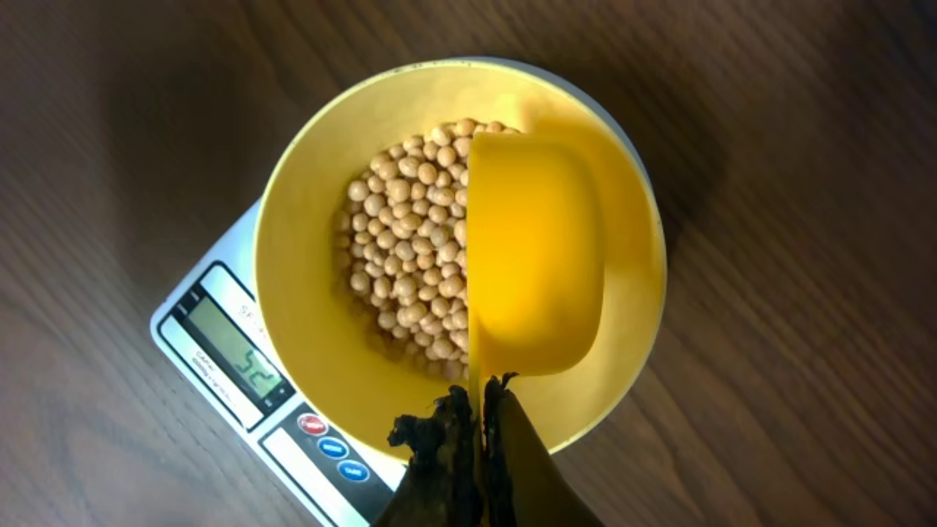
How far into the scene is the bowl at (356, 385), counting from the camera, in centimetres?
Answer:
The range from the camera to the bowl at (356, 385) is 15.9 cm.
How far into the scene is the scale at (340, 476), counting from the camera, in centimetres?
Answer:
The range from the camera to the scale at (340, 476) is 22.2 cm.
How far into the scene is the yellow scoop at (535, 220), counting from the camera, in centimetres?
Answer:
The range from the camera to the yellow scoop at (535, 220) is 10.5 cm.
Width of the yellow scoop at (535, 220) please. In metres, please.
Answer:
The width across the yellow scoop at (535, 220) works out to 0.031 m.
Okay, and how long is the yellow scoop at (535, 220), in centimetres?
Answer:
End to end, the yellow scoop at (535, 220) spans about 5.7 cm.
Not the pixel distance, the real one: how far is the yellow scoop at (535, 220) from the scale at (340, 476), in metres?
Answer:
The direct distance between the yellow scoop at (535, 220) and the scale at (340, 476) works out to 0.177 m.
